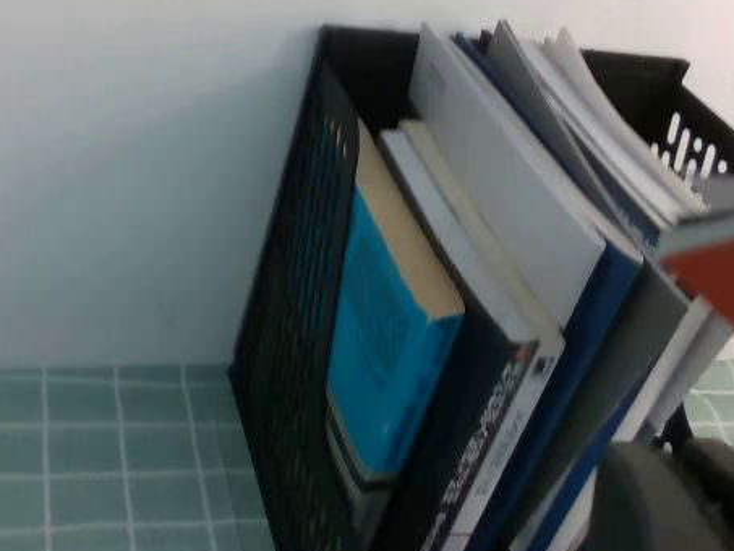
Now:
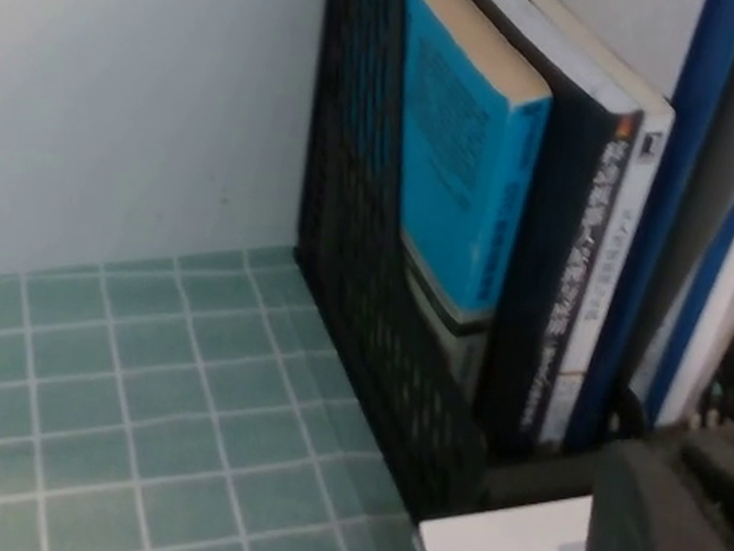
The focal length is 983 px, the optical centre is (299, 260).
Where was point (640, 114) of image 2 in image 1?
[536, 343]
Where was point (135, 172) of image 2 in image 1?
[88, 286]
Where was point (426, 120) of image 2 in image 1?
[359, 300]
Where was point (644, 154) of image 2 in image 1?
[536, 373]
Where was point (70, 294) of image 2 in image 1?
[10, 391]
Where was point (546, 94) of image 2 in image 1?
[460, 311]
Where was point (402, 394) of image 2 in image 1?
[309, 531]
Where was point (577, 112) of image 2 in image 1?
[485, 328]
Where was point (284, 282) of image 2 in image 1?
[212, 399]
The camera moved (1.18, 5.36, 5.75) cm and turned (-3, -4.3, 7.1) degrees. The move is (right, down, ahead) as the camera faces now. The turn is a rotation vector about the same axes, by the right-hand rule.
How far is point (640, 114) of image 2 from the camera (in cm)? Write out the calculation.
Match in image 1: (536, 343)
Lens distortion: small
With the camera's turn undone = (536, 343) rotated by (3, 4.3, -7.1) degrees = (620, 258)
Disparity in y = 258 - 114 = 144 px
Pixels from centre = 258 - 260 = -2 px
Depth = (focal length * move down - pixels from centre * move ahead) / disparity = (983 * 5.36 - (-2) * 5.75) / 144 = (5268.88 - (-11.5)) / 144 = 5280.38 / 144 = 36.7 cm
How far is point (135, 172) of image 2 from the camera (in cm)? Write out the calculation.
Match in image 1: (88, 286)
Lens distortion: small
With the camera's turn undone = (88, 286) rotated by (3, 4.3, -7.1) degrees = (166, 256)
Disparity in y = 256 - 172 = 84 px
Pixels from centre = 256 - 260 = -4 px
Depth = (focal length * move down - pixels from centre * move ahead) / disparity = (983 * 5.36 - (-4) * 5.75) / 84 = (5268.88 - (-23)) / 84 = 5291.88 / 84 = 63.0 cm
